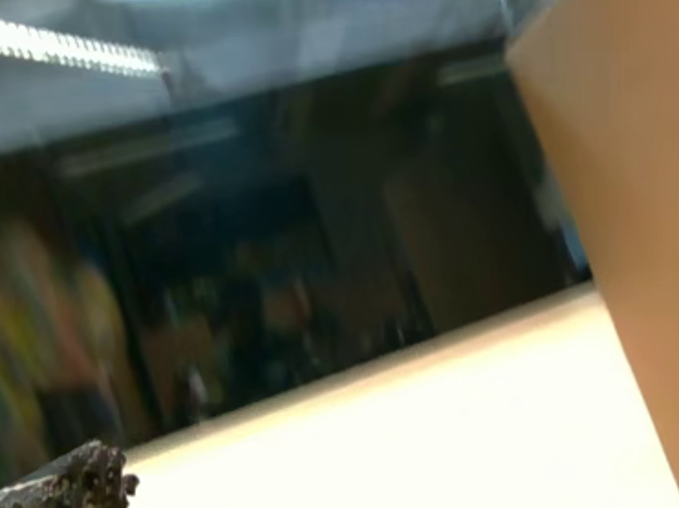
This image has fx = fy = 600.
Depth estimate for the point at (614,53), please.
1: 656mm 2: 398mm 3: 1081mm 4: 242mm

1

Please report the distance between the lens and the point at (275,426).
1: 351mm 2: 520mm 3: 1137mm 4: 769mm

4

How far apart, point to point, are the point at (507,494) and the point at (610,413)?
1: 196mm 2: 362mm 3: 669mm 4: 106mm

1

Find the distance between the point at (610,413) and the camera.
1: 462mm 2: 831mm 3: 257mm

2

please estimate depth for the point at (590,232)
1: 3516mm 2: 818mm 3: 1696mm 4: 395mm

2

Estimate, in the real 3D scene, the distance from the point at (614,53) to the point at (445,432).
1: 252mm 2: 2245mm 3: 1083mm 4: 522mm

4

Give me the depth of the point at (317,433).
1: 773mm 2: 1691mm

1

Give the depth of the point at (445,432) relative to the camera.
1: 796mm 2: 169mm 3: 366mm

1

